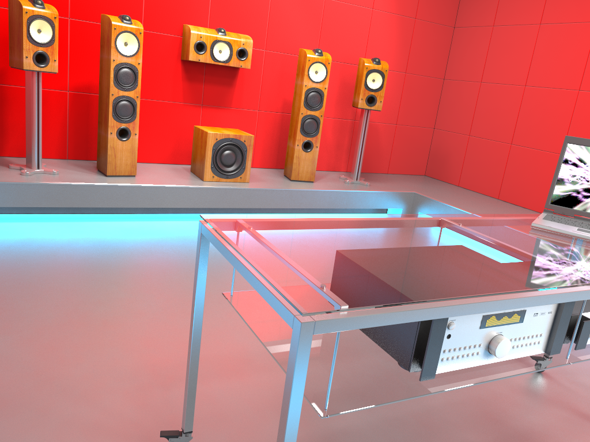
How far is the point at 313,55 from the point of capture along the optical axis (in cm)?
393

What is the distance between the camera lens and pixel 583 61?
390cm

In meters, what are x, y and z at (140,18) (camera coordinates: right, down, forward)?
(-1.14, -1.50, 3.77)

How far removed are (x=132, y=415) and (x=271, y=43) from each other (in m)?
3.44

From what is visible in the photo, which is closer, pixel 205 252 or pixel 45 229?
pixel 205 252

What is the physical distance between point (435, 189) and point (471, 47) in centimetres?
144

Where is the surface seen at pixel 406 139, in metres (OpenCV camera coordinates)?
(1.14, -0.83, 5.21)

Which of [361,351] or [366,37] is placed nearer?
[361,351]

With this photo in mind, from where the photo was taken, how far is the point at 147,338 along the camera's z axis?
1987mm

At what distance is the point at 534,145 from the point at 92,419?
400 centimetres

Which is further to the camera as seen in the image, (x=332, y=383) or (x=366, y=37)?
(x=366, y=37)

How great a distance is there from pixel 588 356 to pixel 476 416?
633 millimetres

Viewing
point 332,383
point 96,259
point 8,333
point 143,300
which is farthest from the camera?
point 96,259

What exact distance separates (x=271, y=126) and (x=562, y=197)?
3.05 meters

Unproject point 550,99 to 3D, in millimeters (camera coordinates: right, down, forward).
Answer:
(2077, -986, 4152)

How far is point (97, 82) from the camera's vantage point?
3.77 metres

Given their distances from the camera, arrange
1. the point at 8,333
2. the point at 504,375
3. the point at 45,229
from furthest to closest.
the point at 45,229 → the point at 8,333 → the point at 504,375

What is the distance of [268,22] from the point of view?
4215 mm

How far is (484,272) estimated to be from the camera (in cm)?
111

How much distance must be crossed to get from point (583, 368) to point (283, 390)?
137 centimetres

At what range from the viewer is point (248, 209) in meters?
3.97

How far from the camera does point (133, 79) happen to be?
11.0ft

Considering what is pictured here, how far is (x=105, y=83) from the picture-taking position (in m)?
3.35
